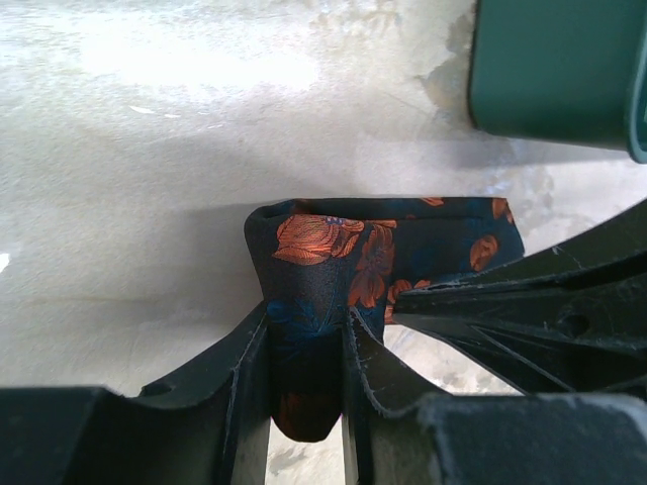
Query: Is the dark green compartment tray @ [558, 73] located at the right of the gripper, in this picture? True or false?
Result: true
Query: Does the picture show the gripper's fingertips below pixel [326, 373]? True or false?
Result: false
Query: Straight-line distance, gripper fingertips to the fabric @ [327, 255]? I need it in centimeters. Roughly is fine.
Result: 4 centimetres
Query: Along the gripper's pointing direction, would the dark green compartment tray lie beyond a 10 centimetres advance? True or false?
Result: false
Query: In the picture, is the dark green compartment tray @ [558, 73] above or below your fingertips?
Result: above
